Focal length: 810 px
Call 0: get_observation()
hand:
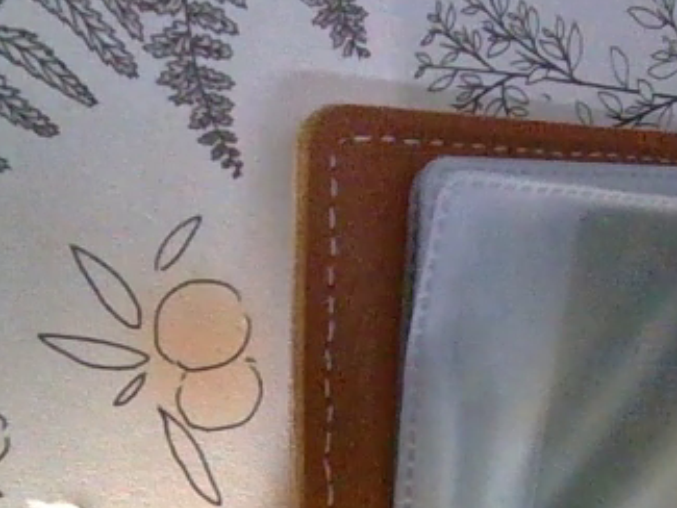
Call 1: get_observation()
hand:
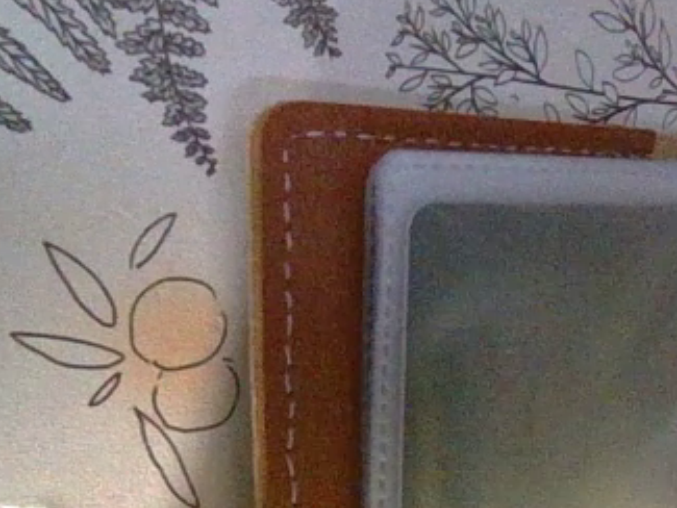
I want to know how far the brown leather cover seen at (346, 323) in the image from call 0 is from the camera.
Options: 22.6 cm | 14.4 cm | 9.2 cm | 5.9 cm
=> 9.2 cm
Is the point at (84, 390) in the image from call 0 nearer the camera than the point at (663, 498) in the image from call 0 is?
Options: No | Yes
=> Yes
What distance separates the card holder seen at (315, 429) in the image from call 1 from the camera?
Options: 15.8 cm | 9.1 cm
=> 9.1 cm
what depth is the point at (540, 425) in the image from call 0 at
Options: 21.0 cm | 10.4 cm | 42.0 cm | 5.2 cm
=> 10.4 cm
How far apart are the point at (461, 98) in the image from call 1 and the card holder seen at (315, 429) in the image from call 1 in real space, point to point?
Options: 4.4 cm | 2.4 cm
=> 4.4 cm
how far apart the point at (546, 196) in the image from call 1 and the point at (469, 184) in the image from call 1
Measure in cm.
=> 1.2 cm.
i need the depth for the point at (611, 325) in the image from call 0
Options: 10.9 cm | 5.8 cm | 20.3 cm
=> 10.9 cm
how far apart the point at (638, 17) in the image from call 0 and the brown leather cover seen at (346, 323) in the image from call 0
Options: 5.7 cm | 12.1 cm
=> 5.7 cm
